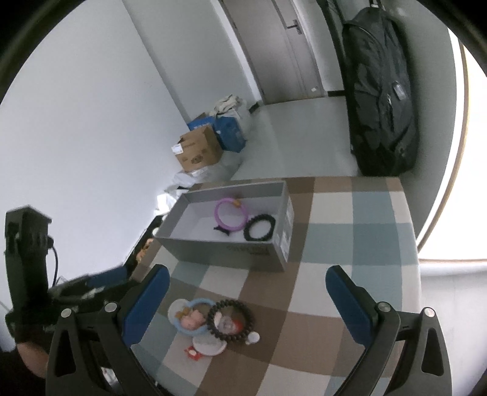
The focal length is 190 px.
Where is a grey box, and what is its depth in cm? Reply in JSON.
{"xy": [186, 233], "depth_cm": 31.5}
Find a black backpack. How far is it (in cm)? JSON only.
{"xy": [384, 136], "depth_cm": 31.2}
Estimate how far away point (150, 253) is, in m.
0.324
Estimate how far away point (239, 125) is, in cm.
142.0
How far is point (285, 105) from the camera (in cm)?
202.7
